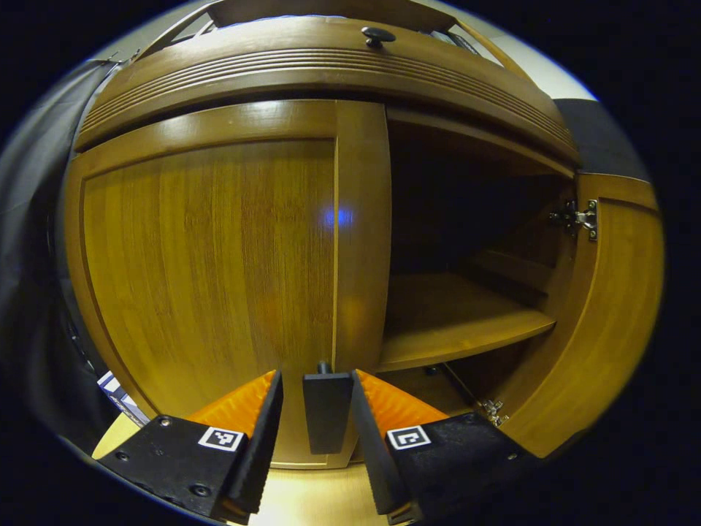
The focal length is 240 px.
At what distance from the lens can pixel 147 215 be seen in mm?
101

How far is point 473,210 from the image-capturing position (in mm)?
382

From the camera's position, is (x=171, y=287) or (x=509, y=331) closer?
(x=171, y=287)

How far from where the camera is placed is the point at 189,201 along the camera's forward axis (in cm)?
10.6

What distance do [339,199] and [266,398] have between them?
127 millimetres

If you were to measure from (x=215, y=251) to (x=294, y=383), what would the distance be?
123mm

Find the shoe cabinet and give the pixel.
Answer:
(317, 80)

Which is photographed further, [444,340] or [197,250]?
[444,340]

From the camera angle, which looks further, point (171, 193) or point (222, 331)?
point (222, 331)

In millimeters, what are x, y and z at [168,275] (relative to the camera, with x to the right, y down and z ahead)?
(-113, 9, 114)

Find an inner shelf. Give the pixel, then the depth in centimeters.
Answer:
(456, 321), 22.8 centimeters

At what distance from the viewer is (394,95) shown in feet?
0.375

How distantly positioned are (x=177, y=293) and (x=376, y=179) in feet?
0.477

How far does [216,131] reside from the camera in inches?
3.84

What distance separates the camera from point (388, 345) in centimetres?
18.7

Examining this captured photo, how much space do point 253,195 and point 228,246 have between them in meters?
0.036

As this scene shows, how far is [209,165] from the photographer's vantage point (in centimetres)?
10.3

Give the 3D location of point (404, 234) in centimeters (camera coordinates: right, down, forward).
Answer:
(10.5, -6.0, 43.7)

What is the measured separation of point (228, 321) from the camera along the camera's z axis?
13.0cm
